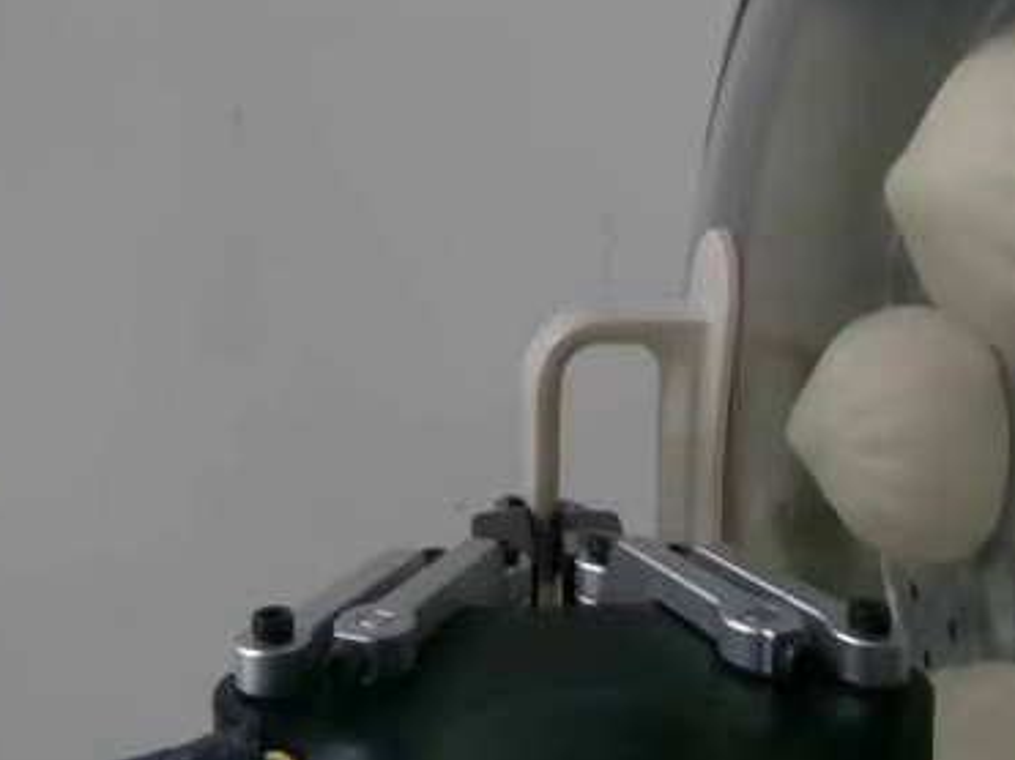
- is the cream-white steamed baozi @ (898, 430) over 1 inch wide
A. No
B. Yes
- B
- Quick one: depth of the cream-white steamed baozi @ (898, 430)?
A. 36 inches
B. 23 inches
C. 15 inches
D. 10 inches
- D
